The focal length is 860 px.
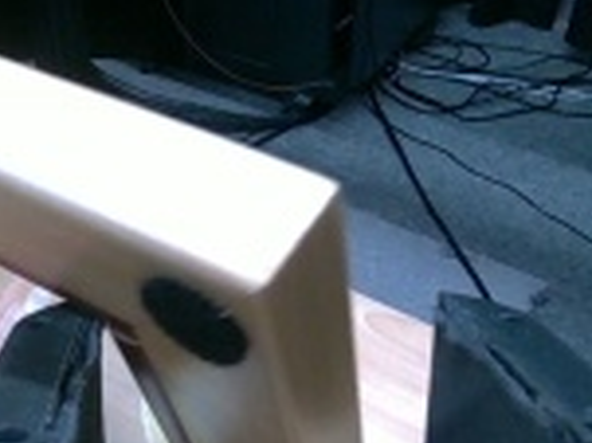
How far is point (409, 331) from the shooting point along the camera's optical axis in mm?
470

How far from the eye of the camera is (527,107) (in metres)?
1.93

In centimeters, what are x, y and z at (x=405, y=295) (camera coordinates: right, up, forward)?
(17.8, -12.7, 144.4)

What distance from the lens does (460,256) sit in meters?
1.52

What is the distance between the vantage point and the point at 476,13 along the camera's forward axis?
2238 mm

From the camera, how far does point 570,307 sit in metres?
1.44

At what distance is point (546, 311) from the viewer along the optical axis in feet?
4.70

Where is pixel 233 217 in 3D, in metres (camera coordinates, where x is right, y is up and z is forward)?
(-0.005, 0.000, 0.069)

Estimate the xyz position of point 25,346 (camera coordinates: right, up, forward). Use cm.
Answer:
(-2.7, -1.3, 8.2)

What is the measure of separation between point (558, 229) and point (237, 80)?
70.0 cm

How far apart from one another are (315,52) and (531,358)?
169.3cm

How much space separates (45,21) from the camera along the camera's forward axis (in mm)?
1576

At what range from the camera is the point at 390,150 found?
178.2 centimetres

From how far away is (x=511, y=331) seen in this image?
9.0cm
